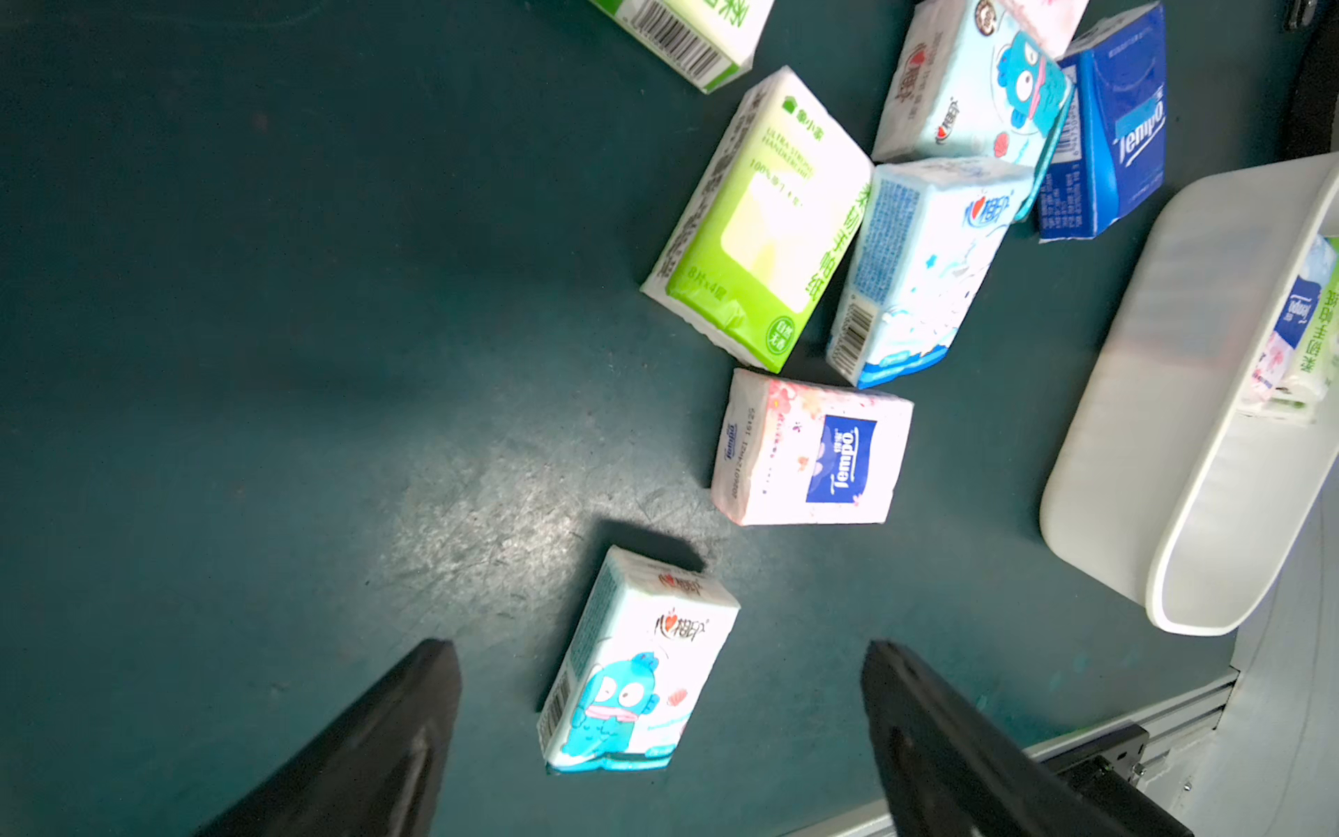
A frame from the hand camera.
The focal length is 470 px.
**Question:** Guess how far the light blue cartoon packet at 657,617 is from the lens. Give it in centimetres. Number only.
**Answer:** 16.4

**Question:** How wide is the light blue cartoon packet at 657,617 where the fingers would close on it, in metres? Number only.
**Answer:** 0.053

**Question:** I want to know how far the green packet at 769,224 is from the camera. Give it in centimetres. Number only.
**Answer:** 14.4

